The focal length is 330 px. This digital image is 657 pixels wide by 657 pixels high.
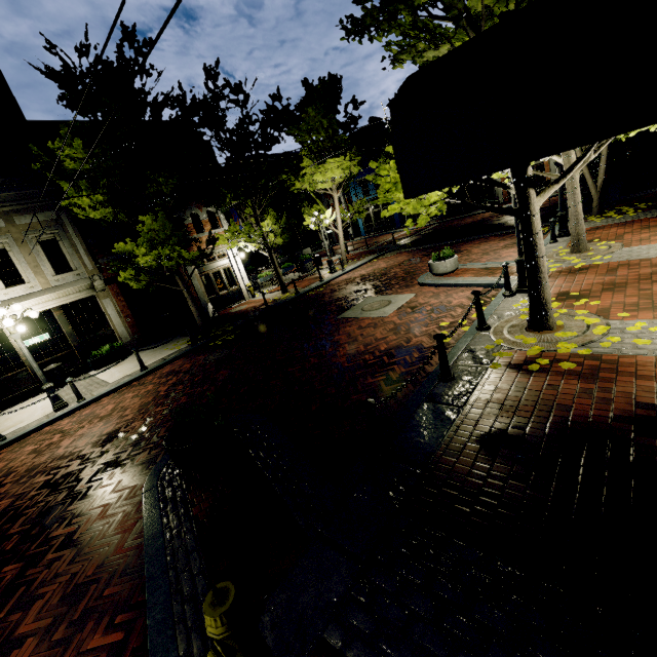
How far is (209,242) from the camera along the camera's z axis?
12773 mm

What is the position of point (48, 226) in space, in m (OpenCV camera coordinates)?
(-11.16, -4.08, 13.11)

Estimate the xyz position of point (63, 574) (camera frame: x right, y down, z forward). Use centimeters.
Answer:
(-339, 314, 420)

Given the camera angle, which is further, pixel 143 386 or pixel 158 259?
pixel 158 259

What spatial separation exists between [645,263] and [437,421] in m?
7.21

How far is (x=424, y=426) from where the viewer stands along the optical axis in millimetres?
4586

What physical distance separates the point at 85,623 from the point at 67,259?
14.4 meters

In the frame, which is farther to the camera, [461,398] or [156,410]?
[156,410]

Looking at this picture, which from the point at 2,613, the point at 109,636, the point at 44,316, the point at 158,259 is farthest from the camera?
the point at 44,316

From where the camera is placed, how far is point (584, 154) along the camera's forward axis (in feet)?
15.4

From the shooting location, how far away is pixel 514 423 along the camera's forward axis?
4.18 metres

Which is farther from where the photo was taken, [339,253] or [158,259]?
[339,253]

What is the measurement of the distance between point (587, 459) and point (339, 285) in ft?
45.0

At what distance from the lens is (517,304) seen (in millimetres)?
7520

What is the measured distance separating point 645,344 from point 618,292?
2.47 meters

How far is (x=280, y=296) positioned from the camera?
1778cm

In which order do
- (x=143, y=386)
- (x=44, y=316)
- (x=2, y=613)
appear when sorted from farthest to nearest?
(x=44, y=316) → (x=143, y=386) → (x=2, y=613)

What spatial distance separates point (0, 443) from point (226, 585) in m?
10.7

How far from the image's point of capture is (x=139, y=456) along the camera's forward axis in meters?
6.44

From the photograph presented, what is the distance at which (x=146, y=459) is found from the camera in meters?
6.25

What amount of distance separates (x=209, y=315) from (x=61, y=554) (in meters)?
13.8

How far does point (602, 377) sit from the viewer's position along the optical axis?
4.51 m

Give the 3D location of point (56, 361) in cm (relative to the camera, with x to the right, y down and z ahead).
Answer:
(-1104, 136, 1336)
